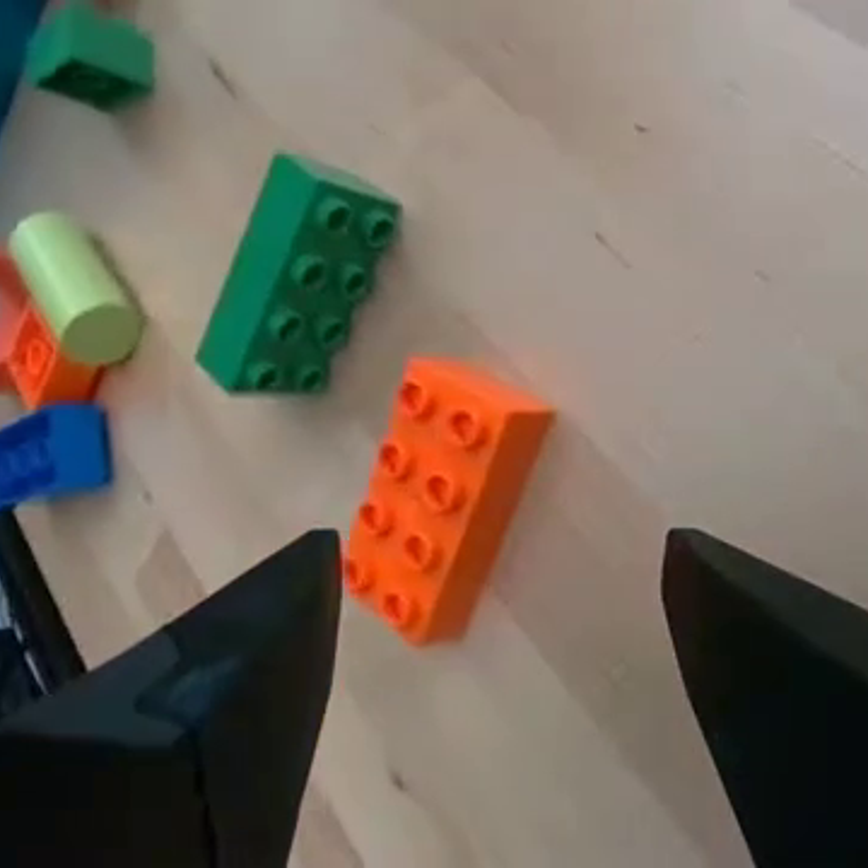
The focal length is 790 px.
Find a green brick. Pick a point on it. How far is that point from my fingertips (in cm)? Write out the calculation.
Where the fingertips would meet: at (516, 566), depth ≈ 10.9 cm
Green brick: at (321, 232), depth ≈ 20.2 cm
Forward = object depth - fingertip depth = 20.2 - 10.9 = 9.3 cm
Right of the fingertips ≈ -4.1 cm
Down from the fingertips ≈ -7.0 cm
Straight-line distance = √(forward² + right² + down²) = √(9.3² + (-4.1)² + (-7.0)²) = 12.3 cm
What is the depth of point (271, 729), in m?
0.069
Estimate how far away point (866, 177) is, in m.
0.145
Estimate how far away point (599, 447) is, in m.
0.180
